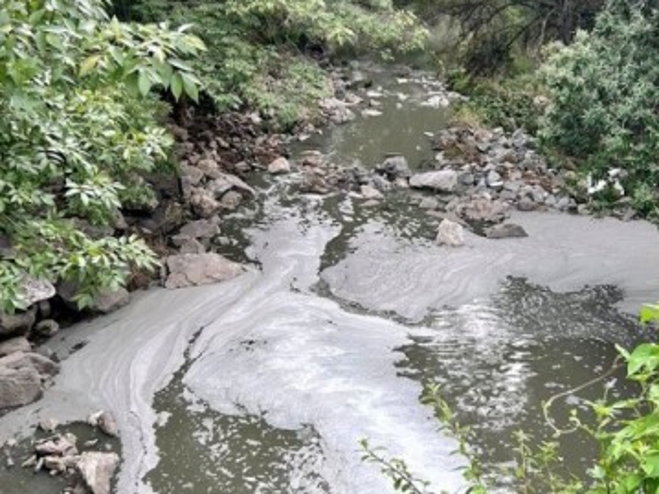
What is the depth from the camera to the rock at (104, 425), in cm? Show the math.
Edge pixels: (88, 417), (118, 435)
Real size parallel to the image plane ≈ 30.3 cm
Apparent size = √((118 - 88)² + (435 - 417)²) = 35 px
Focal length ≈ 740 px
Depth = focal length × real size / apparent size = 740 × 30.3 / 35 = 640.6 cm
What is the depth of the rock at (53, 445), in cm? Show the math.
Edge pixels: (34, 450), (76, 442)
Real size parallel to the image plane ≈ 35.1 cm
Apparent size = √((76 - 34)² + (450 - 442)²) = 43 px
Depth = focal length × real size / apparent size = 740 × 35.1 / 43 = 604.0 cm
